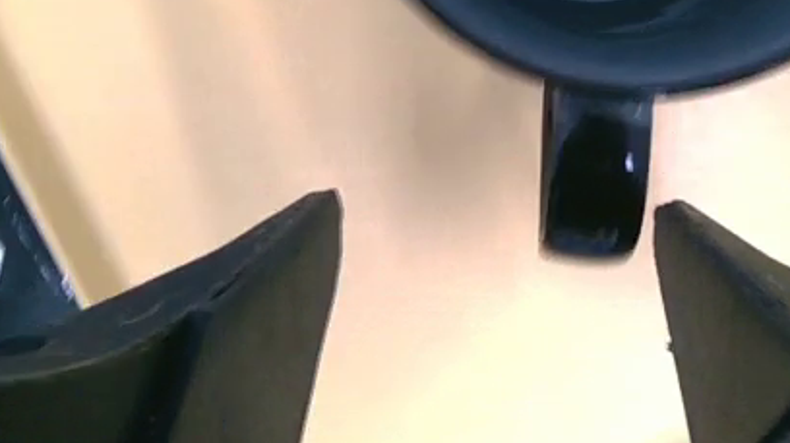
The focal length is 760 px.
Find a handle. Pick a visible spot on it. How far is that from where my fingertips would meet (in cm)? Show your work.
Where the fingertips would meet: at (494, 215), depth ~ 14.9 cm
Handle: at (599, 134), depth ~ 11.4 cm
Ahead = object depth - fingertip depth = 11.4 - 14.9 = -3.5 cm
Right of the fingertips ~ 1.6 cm
Down from the fingertips ~ -1.7 cm
Straight-line distance = sqrt(ahead**2 + right**2 + down**2) = sqrt((-3.5)**2 + 1.6**2 + (-1.7)**2) = 4.2 cm
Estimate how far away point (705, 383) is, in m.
0.109
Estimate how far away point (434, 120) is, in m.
0.195
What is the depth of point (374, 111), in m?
0.195
